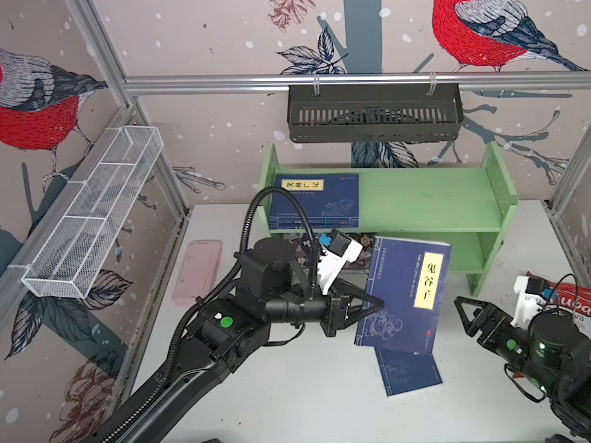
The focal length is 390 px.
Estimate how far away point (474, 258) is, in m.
0.94
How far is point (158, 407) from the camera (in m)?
0.43
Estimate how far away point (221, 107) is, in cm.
101.9
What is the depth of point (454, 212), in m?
0.84
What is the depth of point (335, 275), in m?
0.57
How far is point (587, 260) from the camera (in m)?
1.11
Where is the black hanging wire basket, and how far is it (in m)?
(318, 113), 0.949 m
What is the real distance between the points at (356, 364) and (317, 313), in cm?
38.9
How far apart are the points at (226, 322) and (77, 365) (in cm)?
54.9
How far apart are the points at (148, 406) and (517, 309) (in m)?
0.54
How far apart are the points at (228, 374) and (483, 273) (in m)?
0.64
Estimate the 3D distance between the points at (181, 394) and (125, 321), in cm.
66.6
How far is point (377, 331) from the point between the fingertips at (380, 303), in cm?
4.7
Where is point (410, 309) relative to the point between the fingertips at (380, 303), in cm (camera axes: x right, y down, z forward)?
4.8, 0.9, 0.4
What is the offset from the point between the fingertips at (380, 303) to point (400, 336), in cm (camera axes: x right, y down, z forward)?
3.3, 5.4, 1.0
